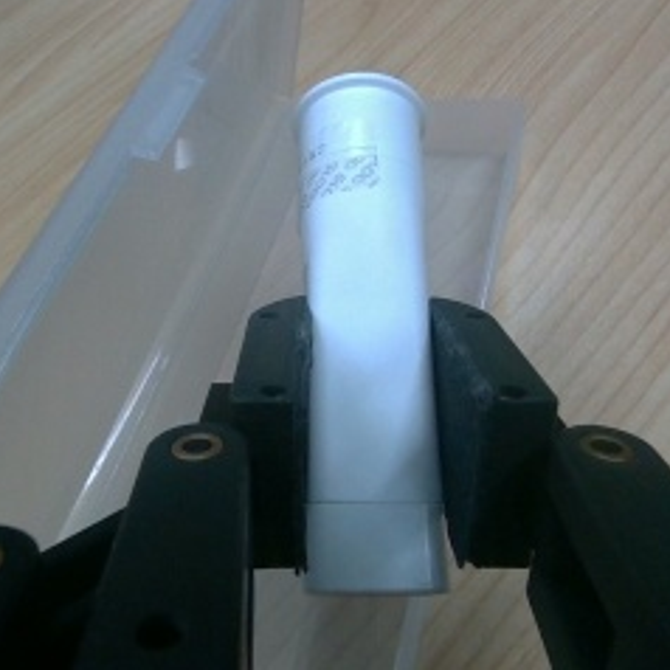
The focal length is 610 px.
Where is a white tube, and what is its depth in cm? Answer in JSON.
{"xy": [373, 505], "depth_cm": 8.6}
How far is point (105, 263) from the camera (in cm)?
9.4
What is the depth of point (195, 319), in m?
0.17
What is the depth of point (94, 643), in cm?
4.7
